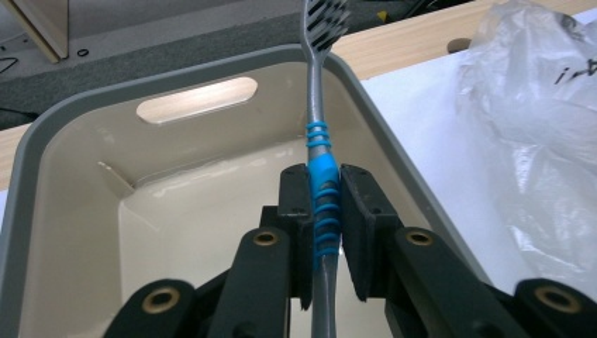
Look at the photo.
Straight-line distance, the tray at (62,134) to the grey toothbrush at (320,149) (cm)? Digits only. 17.0
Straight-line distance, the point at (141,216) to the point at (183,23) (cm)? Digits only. 158.5
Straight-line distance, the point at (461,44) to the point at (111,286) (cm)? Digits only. 43.0
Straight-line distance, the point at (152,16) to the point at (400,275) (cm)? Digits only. 188.5
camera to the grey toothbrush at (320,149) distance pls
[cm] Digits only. 10.1
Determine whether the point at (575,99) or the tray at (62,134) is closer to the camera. tray at (62,134)
